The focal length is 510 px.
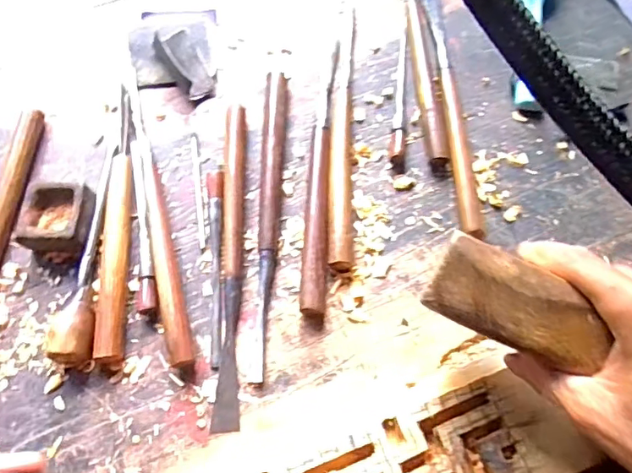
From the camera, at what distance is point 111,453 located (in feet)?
1.09

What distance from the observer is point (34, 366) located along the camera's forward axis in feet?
1.16

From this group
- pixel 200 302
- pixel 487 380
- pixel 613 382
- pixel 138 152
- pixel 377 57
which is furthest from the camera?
pixel 377 57

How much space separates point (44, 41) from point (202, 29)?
145 mm

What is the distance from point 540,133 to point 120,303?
360mm

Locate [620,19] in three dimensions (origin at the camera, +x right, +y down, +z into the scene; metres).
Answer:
(0.285, -0.204, 0.477)

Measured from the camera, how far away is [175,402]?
345mm

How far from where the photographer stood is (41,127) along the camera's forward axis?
1.386ft

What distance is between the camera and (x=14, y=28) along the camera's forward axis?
0.47 metres

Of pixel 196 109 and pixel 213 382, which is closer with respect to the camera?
pixel 213 382

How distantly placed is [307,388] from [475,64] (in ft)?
1.04

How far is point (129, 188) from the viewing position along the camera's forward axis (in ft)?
1.31

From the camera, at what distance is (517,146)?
1.395ft

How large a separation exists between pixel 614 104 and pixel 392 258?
24.2 cm

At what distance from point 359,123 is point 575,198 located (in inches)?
7.22

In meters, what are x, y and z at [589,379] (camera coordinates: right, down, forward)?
(0.133, 0.070, 0.249)

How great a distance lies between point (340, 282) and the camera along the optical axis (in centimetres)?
37.8

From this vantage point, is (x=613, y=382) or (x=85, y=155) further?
(x=85, y=155)

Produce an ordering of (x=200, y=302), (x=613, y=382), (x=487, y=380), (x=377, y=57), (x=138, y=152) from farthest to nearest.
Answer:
(x=377, y=57)
(x=138, y=152)
(x=200, y=302)
(x=487, y=380)
(x=613, y=382)

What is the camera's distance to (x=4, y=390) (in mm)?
349

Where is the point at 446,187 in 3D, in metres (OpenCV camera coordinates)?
(0.104, -0.039, 0.408)

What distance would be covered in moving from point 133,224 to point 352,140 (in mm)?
189

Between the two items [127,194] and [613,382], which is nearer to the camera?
[613,382]
